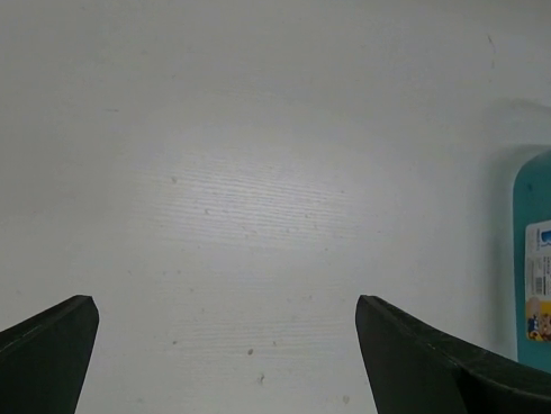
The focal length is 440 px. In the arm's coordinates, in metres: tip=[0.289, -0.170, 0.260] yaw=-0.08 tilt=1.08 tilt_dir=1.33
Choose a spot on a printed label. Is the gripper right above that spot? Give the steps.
Printed label: at (542, 253)
Spot straight below the gripper: (156, 320)
Gap right in the image: about 0.384 m
Gap up in the image: about 0.066 m
Image right, in the arm's axes = (cos(yaw), sin(yaw)) = (cos(-0.08), sin(-0.08)) = (0.997, -0.080)
Image up, in the arm's axes = (-sin(yaw), cos(yaw)) = (0.080, 0.997)
Move = gap right * image right + gap up * image up = 0.384 * (0.997, -0.080) + 0.066 * (0.080, 0.997) = (0.388, 0.035) m
New position = tip + move = (0.289, -0.170) + (0.388, 0.035) = (0.677, -0.135) m
Length of the move = sqrt(0.388^2 + 0.035^2) = 0.390 m
Lined up (within 0.02 m)? 0.390 >= 0.02, so no
